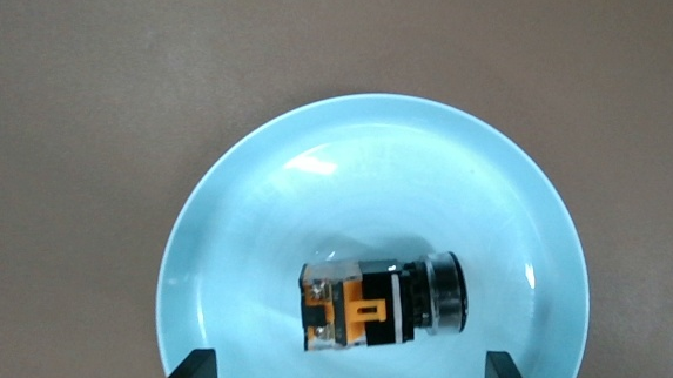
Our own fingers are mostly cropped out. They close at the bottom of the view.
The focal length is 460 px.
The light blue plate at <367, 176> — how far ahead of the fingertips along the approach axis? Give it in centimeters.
Looks like 5 cm.
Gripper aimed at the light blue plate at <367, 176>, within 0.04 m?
no
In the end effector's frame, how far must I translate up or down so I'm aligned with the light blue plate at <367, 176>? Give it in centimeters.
It's 7 cm up.
